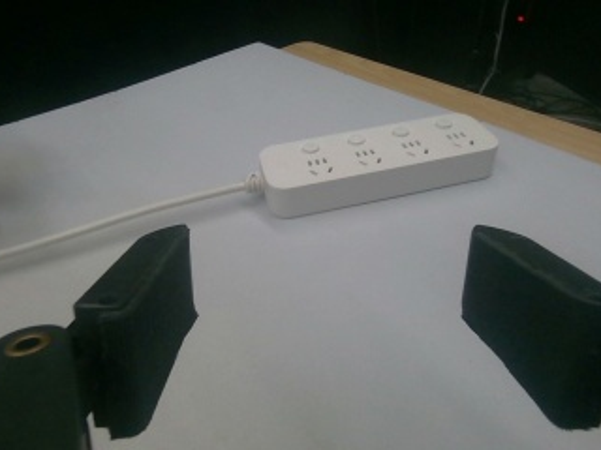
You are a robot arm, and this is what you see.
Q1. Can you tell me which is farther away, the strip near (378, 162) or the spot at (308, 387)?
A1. the strip near (378, 162)

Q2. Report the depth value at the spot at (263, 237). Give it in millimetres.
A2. 322 millimetres

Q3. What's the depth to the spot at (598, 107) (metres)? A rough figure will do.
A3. 1.63 metres

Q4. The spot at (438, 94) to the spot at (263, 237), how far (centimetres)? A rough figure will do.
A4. 35 centimetres

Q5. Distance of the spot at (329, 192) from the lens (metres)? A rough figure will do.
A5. 0.33 metres

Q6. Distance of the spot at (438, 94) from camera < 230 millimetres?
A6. no

